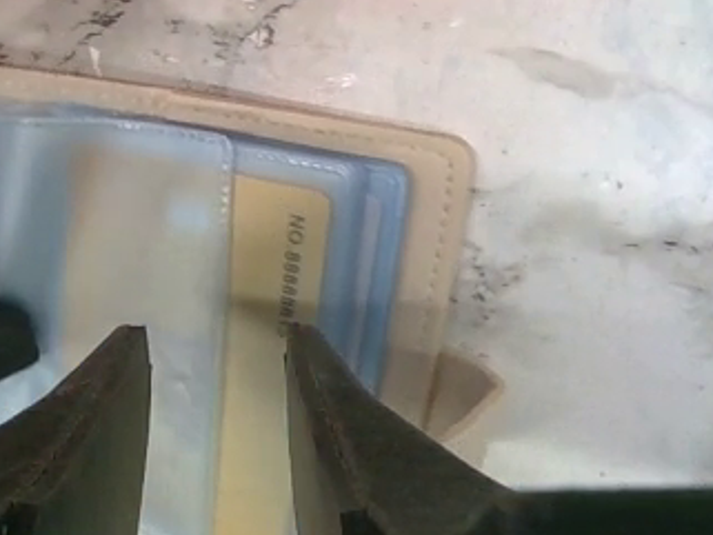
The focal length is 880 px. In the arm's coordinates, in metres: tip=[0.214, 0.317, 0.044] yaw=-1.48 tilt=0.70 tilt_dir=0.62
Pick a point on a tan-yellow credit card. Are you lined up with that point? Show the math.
Tan-yellow credit card: pixel (276, 218)
Spot straight below the gripper: (273, 297)
Error right in the picture ≈ 0.000 m
Error up in the picture ≈ 0.016 m
Picture right, in the arm's axes = (cos(yaw), sin(yaw)) = (cos(-1.48), sin(-1.48)) = (0.091, -0.996)
Picture up, in the arm's axes = (-sin(yaw), cos(yaw)) = (0.996, 0.091)
Move = error right * picture right + error up * picture up = 0.000 * (0.091, -0.996) + 0.016 * (0.996, 0.091) = (0.016, 0.001) m
Target = tip + move = (0.214, 0.317) + (0.016, 0.001) = (0.230, 0.318) m
Length of the move = sqrt(0.016^2 + 0.001^2) = 0.016 m
Lined up (within 0.02 m)? 0.016 < 0.02, so yes
